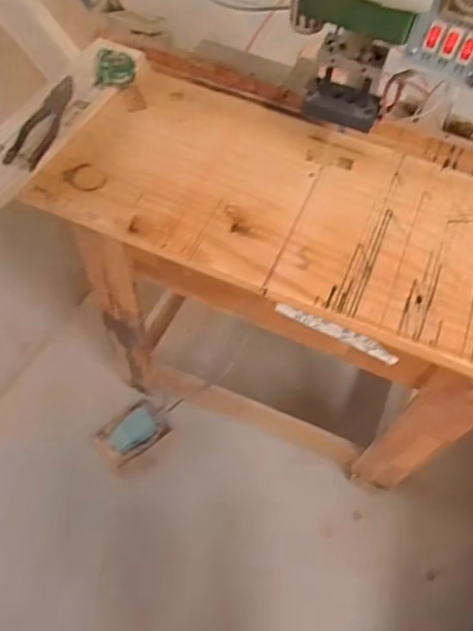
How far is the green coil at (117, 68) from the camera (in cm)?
80.5
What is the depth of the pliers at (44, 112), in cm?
76.4
